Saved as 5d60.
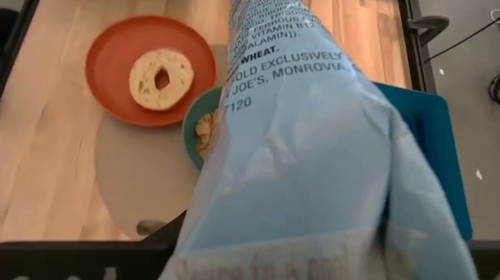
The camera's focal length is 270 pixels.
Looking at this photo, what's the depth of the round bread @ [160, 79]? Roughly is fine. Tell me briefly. Looks like 43cm.
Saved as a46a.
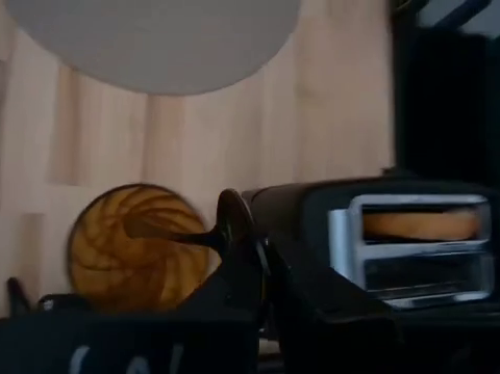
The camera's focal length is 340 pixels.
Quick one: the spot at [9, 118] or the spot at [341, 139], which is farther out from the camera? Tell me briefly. The spot at [341, 139] is further away.
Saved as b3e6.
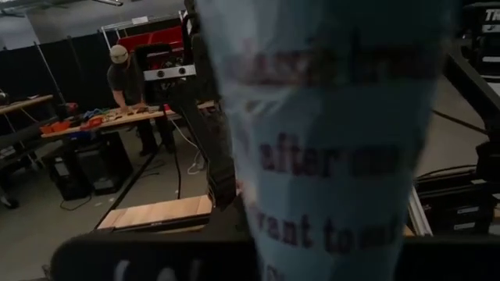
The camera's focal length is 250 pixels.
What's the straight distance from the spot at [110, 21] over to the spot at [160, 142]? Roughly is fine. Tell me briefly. About 224cm, straight-line.
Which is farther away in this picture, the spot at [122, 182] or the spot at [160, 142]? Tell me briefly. Looks like the spot at [160, 142].
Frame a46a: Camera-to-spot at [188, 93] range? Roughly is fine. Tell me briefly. Depth: 39cm.
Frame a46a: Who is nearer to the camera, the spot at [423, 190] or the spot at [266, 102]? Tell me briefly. The spot at [423, 190], I think.
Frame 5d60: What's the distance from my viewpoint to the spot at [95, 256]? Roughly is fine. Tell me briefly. The depth is 3cm.
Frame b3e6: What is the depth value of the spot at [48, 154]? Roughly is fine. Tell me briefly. 259cm or so.
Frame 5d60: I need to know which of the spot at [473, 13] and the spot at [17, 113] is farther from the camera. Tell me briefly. That's the spot at [473, 13].
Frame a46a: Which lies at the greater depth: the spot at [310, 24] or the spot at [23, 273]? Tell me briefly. The farther one is the spot at [310, 24].
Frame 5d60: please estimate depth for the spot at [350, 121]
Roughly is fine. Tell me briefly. 6cm.
